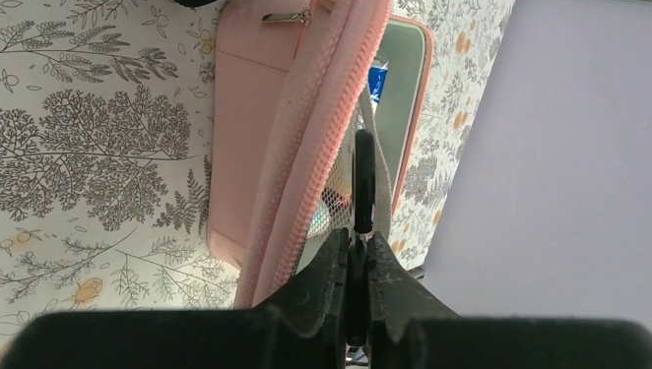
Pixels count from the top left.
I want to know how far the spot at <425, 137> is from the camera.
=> approximately 756 millimeters
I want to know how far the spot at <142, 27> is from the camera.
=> approximately 289 millimeters
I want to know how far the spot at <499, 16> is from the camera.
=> approximately 869 millimeters
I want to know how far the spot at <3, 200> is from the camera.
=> approximately 262 millimeters
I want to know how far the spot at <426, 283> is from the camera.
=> approximately 1040 millimeters
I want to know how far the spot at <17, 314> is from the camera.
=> approximately 292 millimeters
